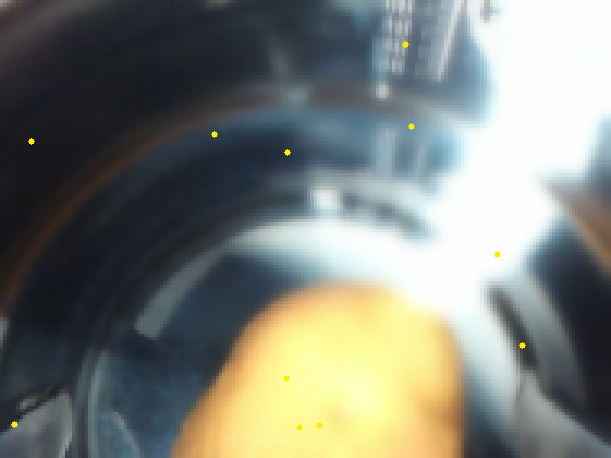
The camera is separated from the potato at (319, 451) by one hundred sixteen millimetres.
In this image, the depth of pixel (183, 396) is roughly one hundred ninety-one millimetres.
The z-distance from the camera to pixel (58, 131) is one hundred fifty-five millimetres.
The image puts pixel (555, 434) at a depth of one hundred fourteen millimetres.
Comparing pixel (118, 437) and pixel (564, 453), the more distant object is pixel (118, 437).
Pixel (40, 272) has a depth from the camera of one hundred seventy-one millimetres.
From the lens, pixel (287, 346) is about one hundred twenty-seven millimetres away.
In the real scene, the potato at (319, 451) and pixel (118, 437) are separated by ninety-six millimetres, point to point.
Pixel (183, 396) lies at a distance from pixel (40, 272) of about fifty-six millimetres.
